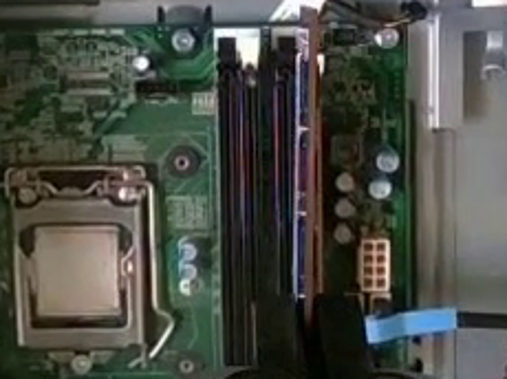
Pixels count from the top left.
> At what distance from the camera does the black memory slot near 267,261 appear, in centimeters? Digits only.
30.8
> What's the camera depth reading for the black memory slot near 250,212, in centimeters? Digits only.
30.7
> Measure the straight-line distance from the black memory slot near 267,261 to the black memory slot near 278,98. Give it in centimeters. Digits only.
5.8
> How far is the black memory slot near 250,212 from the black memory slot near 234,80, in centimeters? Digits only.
4.7
